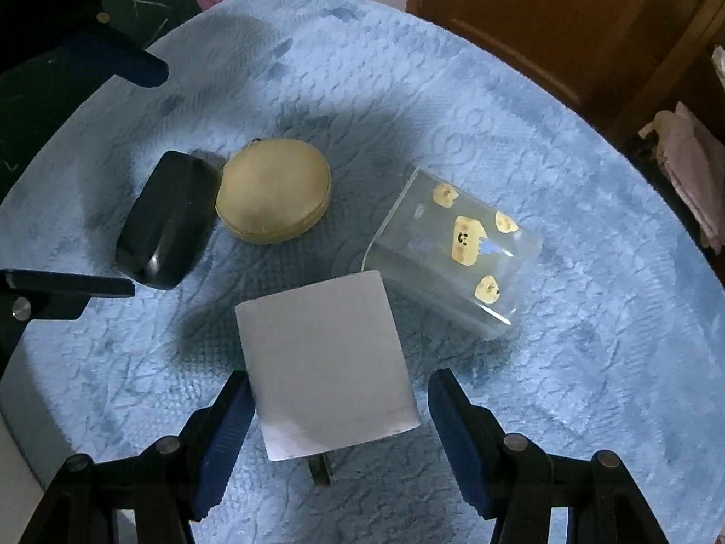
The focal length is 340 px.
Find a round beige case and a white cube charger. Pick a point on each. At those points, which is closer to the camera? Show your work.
Round beige case: at (272, 197), depth ≈ 13.4 cm
White cube charger: at (321, 356), depth ≈ 10.4 cm
Comparison: 10.4 < 13.4
Answer: white cube charger
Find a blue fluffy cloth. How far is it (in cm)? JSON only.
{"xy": [583, 285], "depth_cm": 13.6}
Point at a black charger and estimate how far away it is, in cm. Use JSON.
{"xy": [168, 225], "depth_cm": 11.7}
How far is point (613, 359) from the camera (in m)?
0.12
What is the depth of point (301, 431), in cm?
9.9
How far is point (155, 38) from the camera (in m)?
0.28
